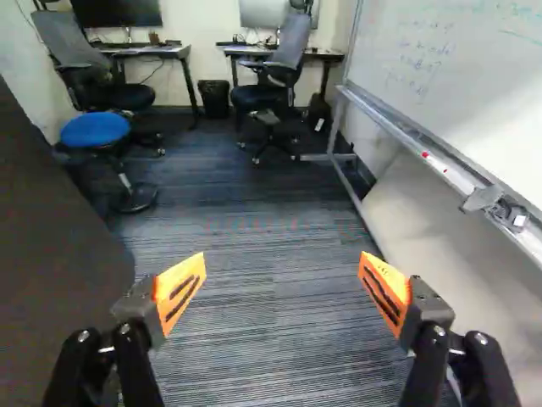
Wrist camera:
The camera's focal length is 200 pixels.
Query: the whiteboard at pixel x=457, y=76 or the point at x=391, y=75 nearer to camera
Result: The whiteboard at pixel x=457, y=76
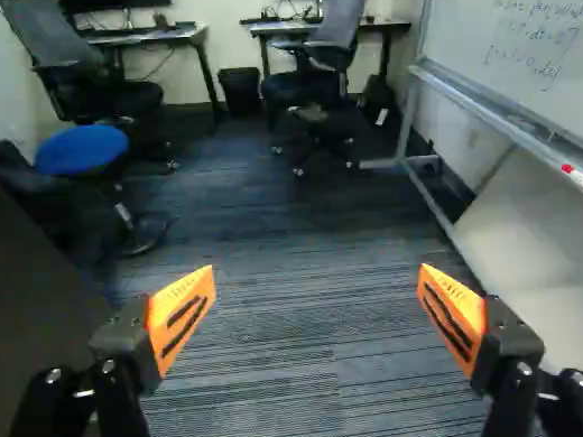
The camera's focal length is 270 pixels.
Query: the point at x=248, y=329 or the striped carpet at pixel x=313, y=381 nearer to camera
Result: The striped carpet at pixel x=313, y=381
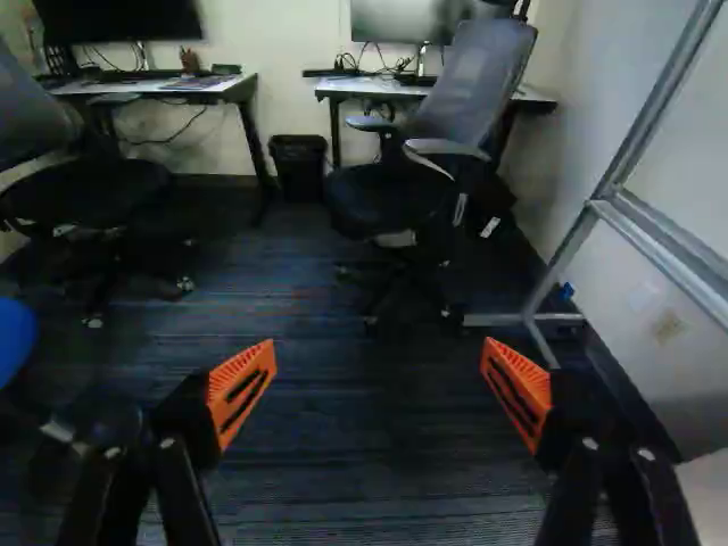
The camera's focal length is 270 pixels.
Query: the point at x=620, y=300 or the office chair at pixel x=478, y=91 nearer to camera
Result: The office chair at pixel x=478, y=91
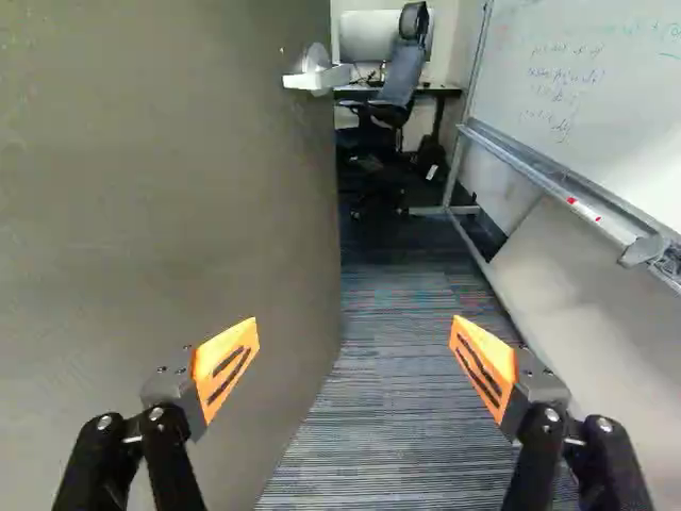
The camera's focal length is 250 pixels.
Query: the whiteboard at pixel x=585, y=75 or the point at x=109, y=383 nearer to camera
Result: The point at x=109, y=383
